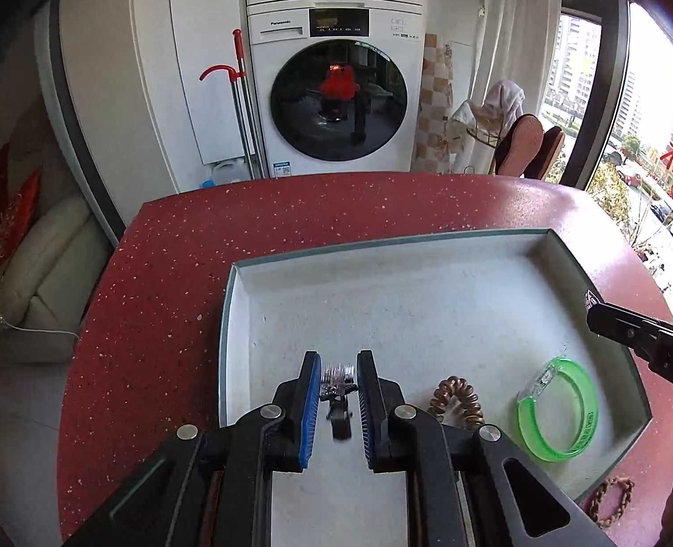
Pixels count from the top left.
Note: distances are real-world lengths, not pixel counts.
**Question:** What is the Euclidean distance between the spot at pixel [328, 110] and the spot at pixel [519, 209]? Answer in a sentence.
**Answer:** I'd say 821 millimeters.

**Question:** What is the Euclidean distance between the spot at pixel [407, 83] and the spot at pixel [463, 383]? Answer in a sentence.
**Answer:** I'd say 1053 millimeters.

**Question:** What is the Euclidean distance between the spot at pixel [558, 170] and the spot at pixel [255, 446]? Answer in a sentence.
**Answer:** I'd say 1241 millimeters.

